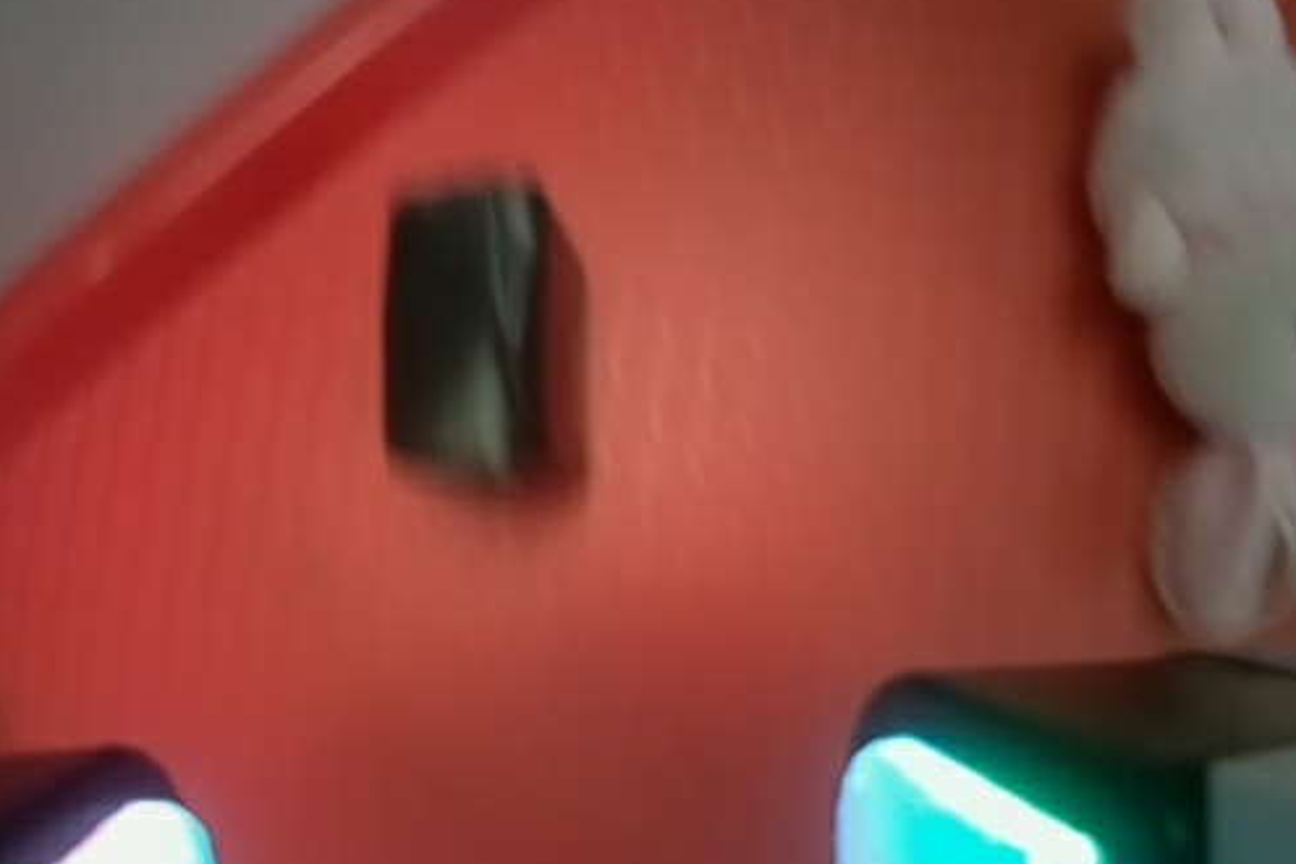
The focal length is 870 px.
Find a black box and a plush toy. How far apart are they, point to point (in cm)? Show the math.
Black box: pixel (485, 336), depth ≈ 11.1 cm
Plush toy: pixel (1247, 291), depth ≈ 12.0 cm
Gap across the image ≈ 11.3 cm
Depth gap = 12.0 - 11.1 = 0.9 cm
Distance = √(gap across the image² + depth gap²) = √(11.3² + 0.9²) = 11.3 cm
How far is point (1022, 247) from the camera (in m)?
0.151
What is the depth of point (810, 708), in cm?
15.1
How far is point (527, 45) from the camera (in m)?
0.160
